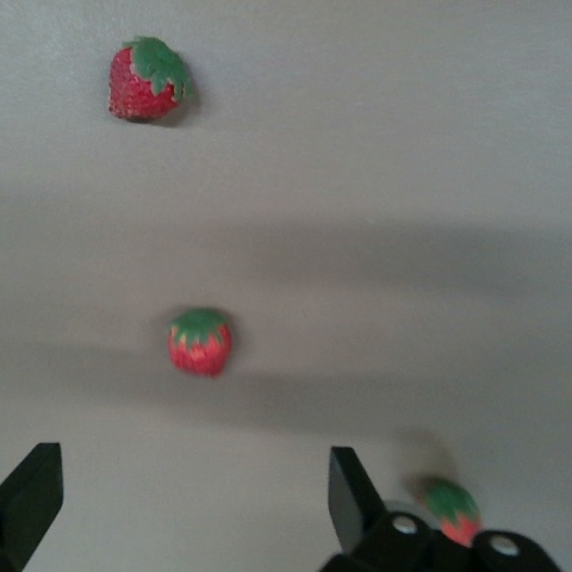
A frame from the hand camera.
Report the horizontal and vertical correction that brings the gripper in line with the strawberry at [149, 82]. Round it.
The lateral and vertical move bringing the gripper in line with the strawberry at [149, 82] is 2 cm left and 14 cm up.
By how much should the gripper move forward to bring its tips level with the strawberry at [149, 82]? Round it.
Measured along the approach axis, the fingertips are short of the strawberry at [149, 82] by 3 cm.
